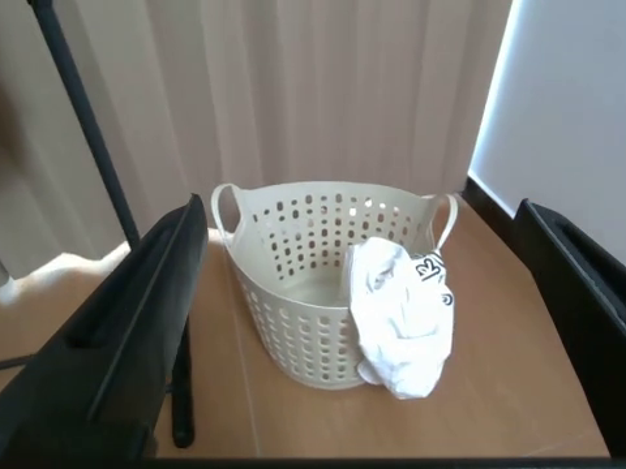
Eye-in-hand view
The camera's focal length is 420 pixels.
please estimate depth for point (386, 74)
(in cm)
Approximately 110.5 cm.

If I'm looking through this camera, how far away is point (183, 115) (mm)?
Around 1038 mm.

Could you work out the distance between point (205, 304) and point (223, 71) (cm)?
I get 58.8 cm.

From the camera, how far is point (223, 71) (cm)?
99.4 cm or so.

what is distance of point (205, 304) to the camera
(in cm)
Approximately 112.3 cm.

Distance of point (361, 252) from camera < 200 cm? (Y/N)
Y

